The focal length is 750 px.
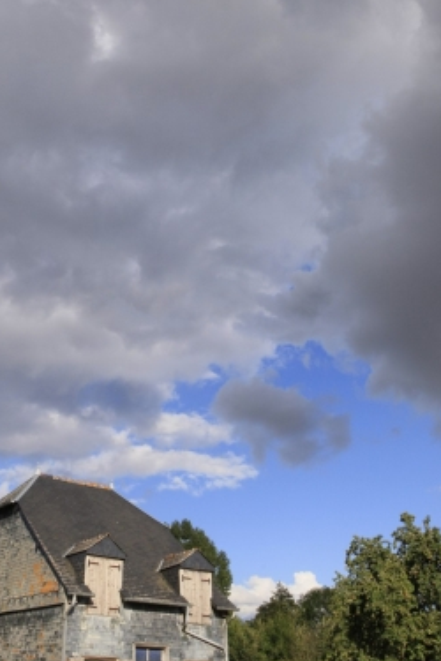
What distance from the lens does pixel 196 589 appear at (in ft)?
83.4

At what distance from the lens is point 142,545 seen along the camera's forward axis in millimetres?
26938

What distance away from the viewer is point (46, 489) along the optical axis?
27.8 meters

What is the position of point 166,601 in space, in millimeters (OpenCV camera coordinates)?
(-1728, 8710, 24129)

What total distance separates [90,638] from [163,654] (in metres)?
2.88

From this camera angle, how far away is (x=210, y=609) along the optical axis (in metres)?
25.6

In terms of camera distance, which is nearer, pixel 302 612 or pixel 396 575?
pixel 396 575

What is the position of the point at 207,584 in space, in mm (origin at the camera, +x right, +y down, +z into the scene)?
(-468, 8687, 25756)

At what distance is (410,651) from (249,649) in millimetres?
15770

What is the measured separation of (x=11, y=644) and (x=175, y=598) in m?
5.34

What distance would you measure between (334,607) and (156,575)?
8.07 meters

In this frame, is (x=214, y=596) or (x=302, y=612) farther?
(x=302, y=612)

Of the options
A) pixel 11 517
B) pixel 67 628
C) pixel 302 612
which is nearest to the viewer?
pixel 67 628

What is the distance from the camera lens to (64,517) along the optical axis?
1036 inches

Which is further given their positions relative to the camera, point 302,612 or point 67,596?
point 302,612

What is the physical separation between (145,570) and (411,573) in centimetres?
1113

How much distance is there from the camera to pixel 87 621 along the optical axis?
22322 millimetres

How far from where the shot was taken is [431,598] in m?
29.5

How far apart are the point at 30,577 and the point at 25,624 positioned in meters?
1.40

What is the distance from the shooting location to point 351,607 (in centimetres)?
2908

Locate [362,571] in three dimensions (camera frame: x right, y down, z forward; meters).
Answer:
(5.52, 9.53, 29.92)

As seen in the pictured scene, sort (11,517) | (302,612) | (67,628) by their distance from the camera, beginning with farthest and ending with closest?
1. (302,612)
2. (11,517)
3. (67,628)

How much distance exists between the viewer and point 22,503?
85.3 feet
